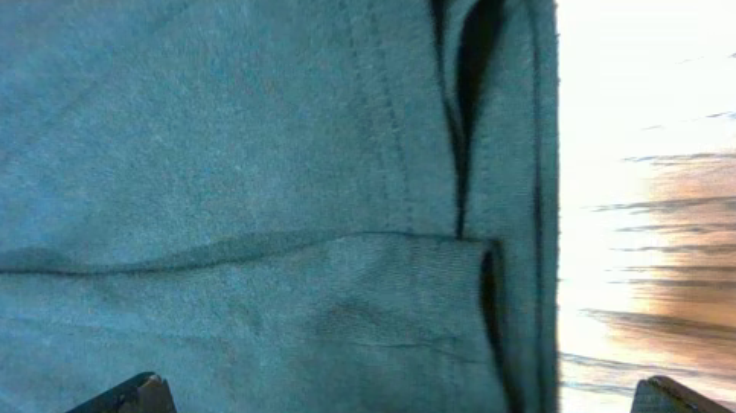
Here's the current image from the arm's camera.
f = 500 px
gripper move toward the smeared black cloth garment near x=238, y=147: left 1.9 inches, up 1.2 inches, forward 2.8 inches
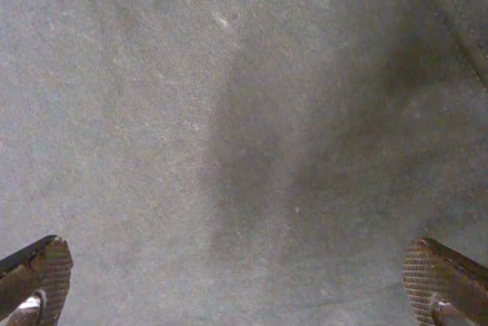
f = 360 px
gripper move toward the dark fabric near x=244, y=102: right 0.1 inches, up 0.5 inches, forward 3.1 inches
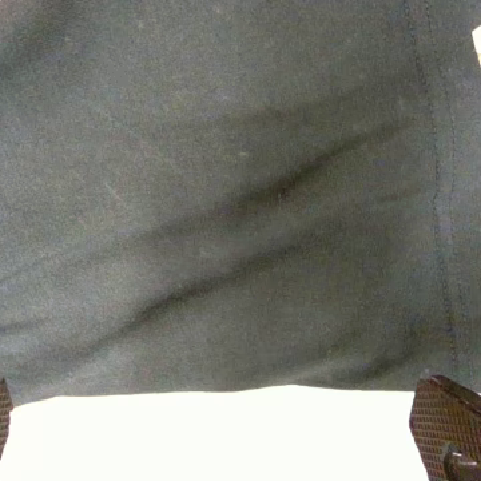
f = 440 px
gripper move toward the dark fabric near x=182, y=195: left 0.5 inches, up 0.3 inches, forward 4.6 inches
